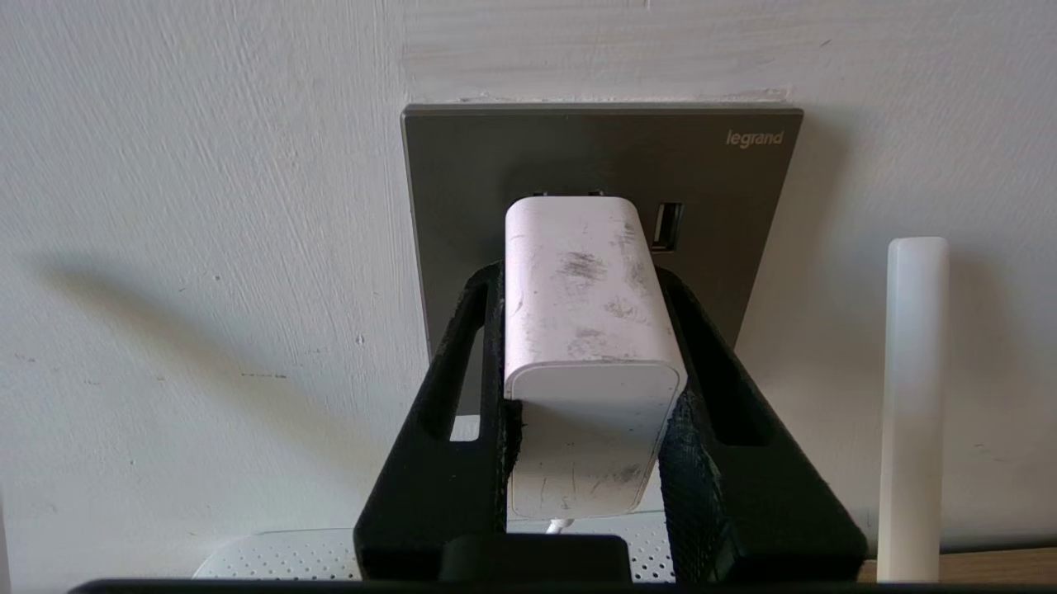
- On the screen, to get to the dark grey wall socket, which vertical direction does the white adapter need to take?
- up
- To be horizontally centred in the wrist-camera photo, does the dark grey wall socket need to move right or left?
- left
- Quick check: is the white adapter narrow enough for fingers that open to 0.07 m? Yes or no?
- yes
